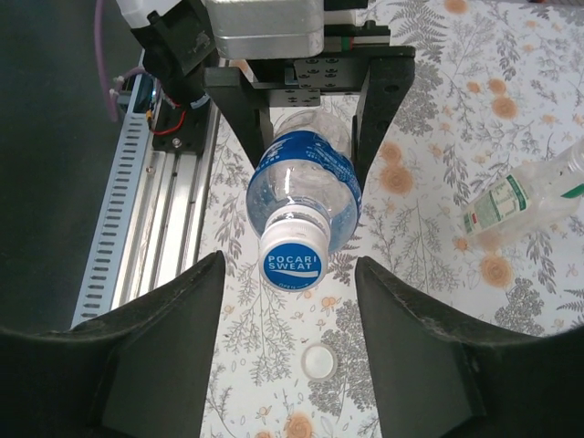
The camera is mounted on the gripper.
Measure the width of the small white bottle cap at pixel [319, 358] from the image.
About 4.1 cm, judging by the image.
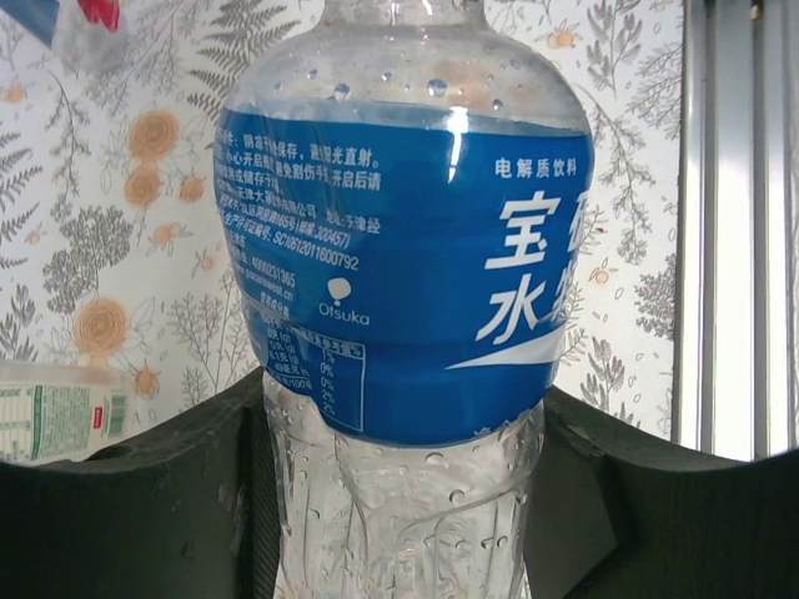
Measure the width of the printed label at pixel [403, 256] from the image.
About 5.1 cm, judging by the image.
